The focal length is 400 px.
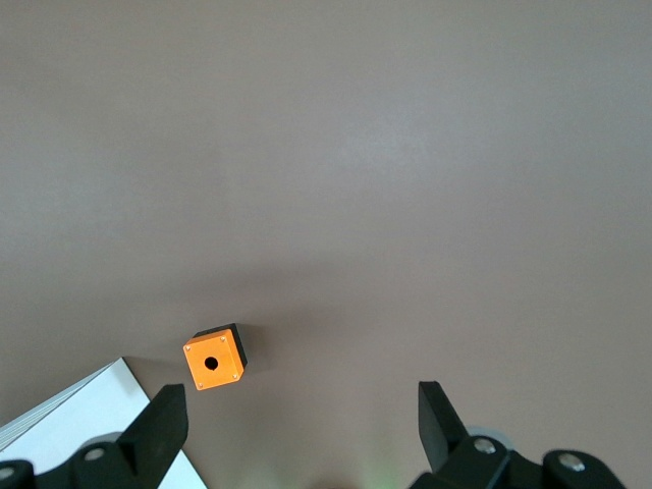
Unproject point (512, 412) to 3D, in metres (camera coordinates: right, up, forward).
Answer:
(0.327, -0.294, 0.693)

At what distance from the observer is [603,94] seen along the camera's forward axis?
0.618 meters

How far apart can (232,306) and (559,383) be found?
586 millimetres

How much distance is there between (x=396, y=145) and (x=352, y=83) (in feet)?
0.394

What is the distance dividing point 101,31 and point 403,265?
61.4cm

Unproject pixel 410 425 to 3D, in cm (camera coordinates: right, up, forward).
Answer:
(14.6, -32.0, 70.0)

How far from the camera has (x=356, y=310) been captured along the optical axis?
2.207 feet

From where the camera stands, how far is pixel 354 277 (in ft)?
2.182

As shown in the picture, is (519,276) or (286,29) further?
(519,276)

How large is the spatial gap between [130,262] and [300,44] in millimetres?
454

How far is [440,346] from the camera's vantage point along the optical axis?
2.229 feet

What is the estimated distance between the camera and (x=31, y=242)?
2.181ft

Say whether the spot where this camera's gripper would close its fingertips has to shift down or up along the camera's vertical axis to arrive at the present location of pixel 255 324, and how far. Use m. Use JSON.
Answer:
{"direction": "down", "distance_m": 0.075}

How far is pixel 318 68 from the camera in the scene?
0.621 meters

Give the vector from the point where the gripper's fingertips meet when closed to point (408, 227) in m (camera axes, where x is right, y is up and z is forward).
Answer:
(0.142, 0.090, 0.489)

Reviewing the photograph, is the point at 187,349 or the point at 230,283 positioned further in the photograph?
the point at 230,283

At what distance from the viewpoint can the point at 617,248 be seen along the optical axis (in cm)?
65.1

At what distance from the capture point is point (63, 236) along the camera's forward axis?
0.663m

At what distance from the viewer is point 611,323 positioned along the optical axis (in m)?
0.669

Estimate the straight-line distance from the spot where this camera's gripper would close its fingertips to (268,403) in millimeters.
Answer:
586

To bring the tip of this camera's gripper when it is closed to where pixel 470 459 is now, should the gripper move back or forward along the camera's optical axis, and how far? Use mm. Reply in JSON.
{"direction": "back", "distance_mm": 64}

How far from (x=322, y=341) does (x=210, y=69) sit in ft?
1.586

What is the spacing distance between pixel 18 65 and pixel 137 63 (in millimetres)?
190

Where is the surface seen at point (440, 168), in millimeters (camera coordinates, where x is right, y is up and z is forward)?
(182, 126, 639)

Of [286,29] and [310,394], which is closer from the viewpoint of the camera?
[286,29]
